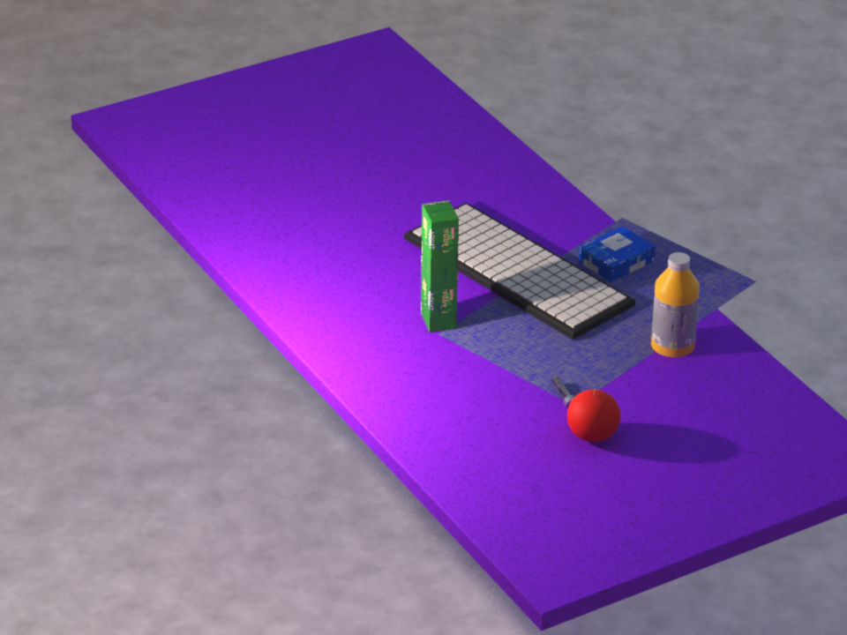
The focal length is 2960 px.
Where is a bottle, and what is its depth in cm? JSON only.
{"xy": [675, 309], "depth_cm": 419.1}
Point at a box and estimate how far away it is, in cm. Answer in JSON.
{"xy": [439, 265], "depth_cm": 421.8}
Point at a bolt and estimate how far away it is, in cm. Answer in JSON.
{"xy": [562, 391], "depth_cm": 414.5}
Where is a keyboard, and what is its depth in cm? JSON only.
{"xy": [531, 275], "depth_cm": 437.5}
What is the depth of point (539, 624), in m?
3.787
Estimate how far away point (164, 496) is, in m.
5.267
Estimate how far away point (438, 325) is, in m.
4.278
